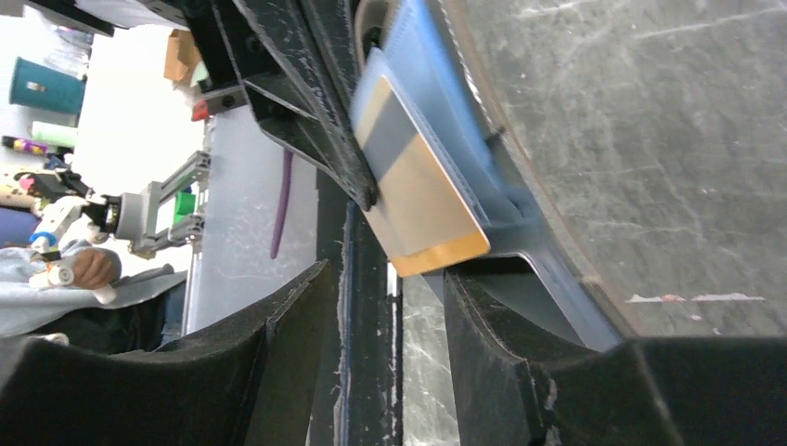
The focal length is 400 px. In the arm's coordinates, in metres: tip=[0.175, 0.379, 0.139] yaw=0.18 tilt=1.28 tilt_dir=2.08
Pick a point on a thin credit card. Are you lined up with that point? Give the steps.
Thin credit card: at (427, 229)
Where the gripper would land, going straight down: (402, 273)
Gap right in the picture ~ 0.028 m
Gap up in the picture ~ 0.010 m
Picture right, in the arm's axes = (cos(yaw), sin(yaw)) = (cos(0.18), sin(0.18)) = (0.984, 0.179)
Picture up, in the arm's axes = (-sin(yaw), cos(yaw)) = (-0.179, 0.984)
Move = gap right * picture right + gap up * picture up = 0.028 * (0.984, 0.179) + 0.010 * (-0.179, 0.984) = (0.026, 0.015) m
Target = tip + move = (0.175, 0.379) + (0.026, 0.015) = (0.201, 0.394) m
Length of the move = sqrt(0.026**2 + 0.015**2) = 0.030 m
Lined up (within 0.02 m)? 0.030 >= 0.02, so no
